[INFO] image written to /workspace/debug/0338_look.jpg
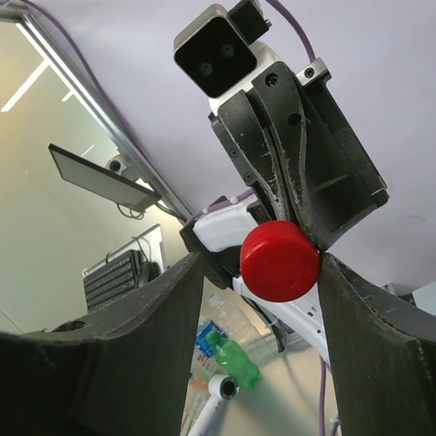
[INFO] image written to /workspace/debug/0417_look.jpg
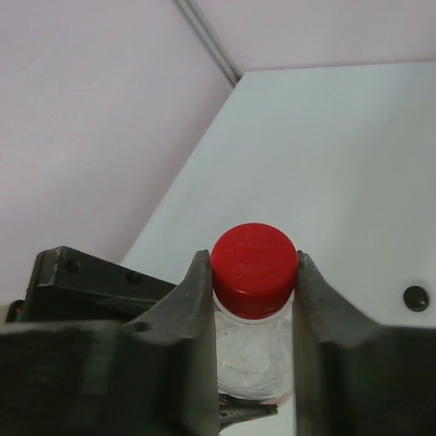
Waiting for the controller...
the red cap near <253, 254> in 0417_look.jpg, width 2.8 cm, roughly.
